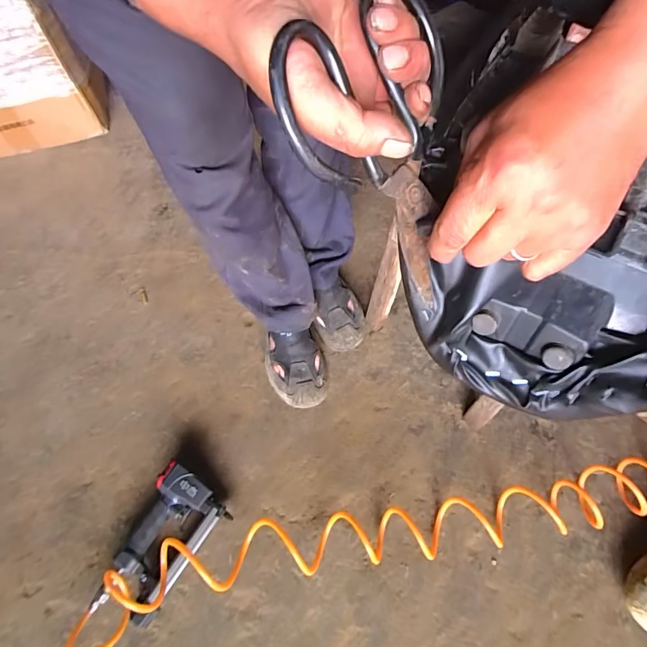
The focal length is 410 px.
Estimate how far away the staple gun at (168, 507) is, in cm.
67.3
